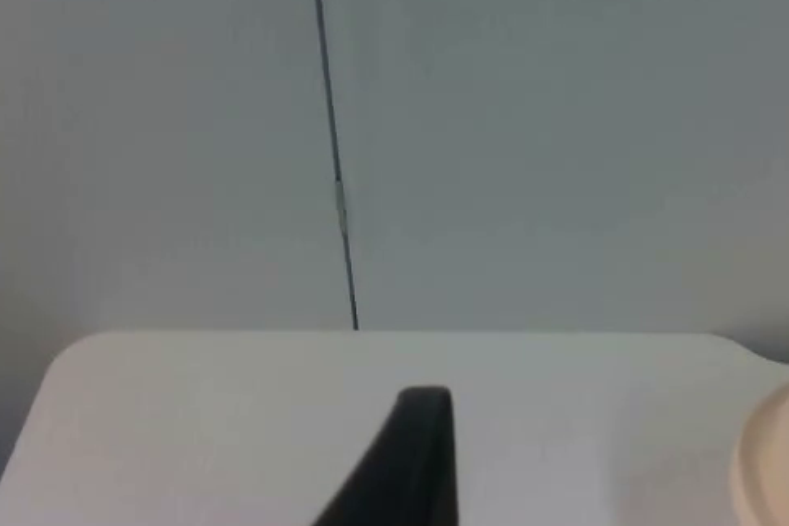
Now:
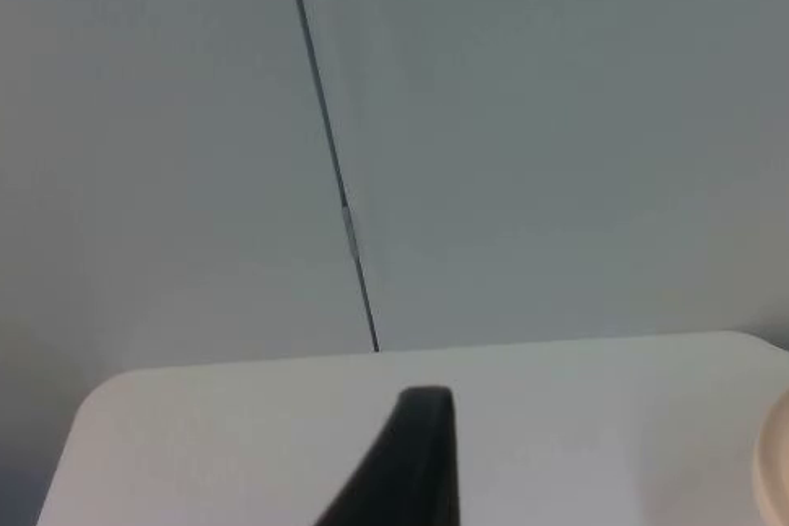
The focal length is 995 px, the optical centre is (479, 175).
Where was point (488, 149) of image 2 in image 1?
[487, 134]
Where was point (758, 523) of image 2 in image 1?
[728, 525]
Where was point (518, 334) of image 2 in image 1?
[499, 322]
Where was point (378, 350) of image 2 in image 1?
[358, 329]
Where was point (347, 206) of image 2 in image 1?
[340, 181]
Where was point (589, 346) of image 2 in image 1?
[569, 339]
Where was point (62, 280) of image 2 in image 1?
[44, 236]
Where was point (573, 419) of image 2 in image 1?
[549, 410]
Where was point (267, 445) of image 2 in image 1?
[241, 416]
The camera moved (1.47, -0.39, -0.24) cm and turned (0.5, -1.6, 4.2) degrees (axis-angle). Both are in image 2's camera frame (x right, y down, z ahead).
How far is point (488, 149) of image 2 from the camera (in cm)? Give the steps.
In image 1: (487, 134)
Lens distortion: small
Corrected for the turn = (487, 134) rotated by (-0.5, 1.6, -4.2) degrees = (512, 141)
Disparity in x = 512 − 488 = 24 px
Pixels from centre = 512 − 479 = 33 px
Depth = (focal length × move right − pixels from centre × move ahead) / disparity = (995 × 1.47 − 33 × (-0.24)) / 24 = (1462.65 − (-7.92)) / 24 = 1470.57 / 24 = 61.3 cm
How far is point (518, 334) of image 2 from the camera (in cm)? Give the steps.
In image 1: (499, 322)
Lens distortion: small
Corrected for the turn = (499, 322) rotated by (-0.5, 1.6, -4.2) degrees = (538, 328)
Disparity in x = 538 − 518 = 20 px
Pixels from centre = 538 − 479 = 59 px
Depth = (focal length × move right − pixels from centre × move ahead) / disparity = (995 × 1.47 − 59 × (-0.24)) / 20 = (1462.65 − (-14.16)) / 20 = 1476.81 / 20 = 73.8 cm
